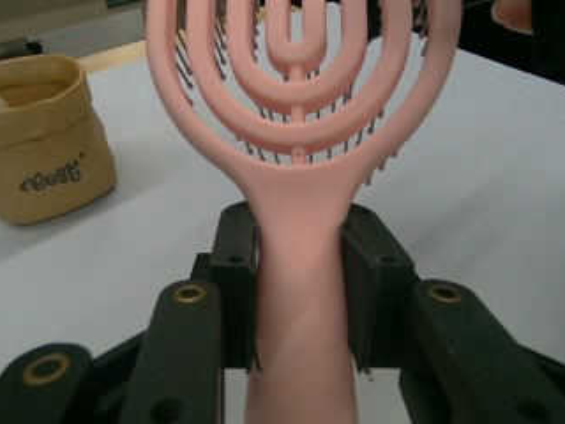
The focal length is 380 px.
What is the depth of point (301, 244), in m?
0.079
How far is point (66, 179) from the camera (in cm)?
22.7
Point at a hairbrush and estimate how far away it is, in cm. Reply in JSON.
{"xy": [304, 136], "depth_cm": 7.8}
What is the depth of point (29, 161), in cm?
21.0
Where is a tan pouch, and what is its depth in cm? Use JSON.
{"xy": [36, 151], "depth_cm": 20.9}
